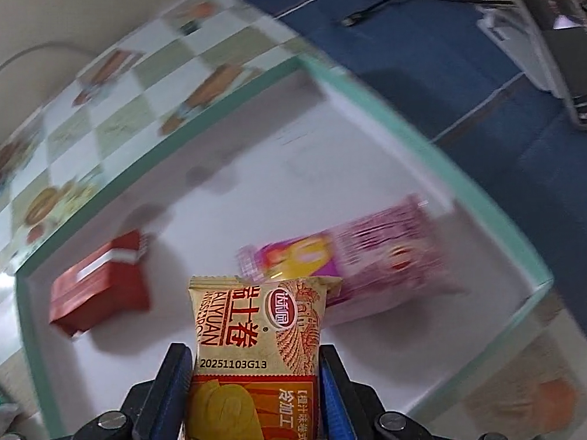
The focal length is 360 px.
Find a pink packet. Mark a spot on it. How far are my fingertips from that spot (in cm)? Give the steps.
Where the fingertips would meet: pixel (251, 357), depth: about 12.9 cm
Pink packet: pixel (388, 259), depth: about 15.7 cm
Ahead = object depth - fingertip depth = 15.7 - 12.9 = 2.8 cm
Right of the fingertips: about 6.4 cm
Down from the fingertips: about -3.6 cm
Distance = sqrt(ahead^2 + right^2 + down^2) = sqrt(2.8^2 + 6.4^2 + (-3.6)^2) = 7.9 cm
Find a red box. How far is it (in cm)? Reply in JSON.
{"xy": [103, 285], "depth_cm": 21.4}
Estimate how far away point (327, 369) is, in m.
0.10
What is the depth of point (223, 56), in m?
0.31
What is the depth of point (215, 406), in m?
0.10
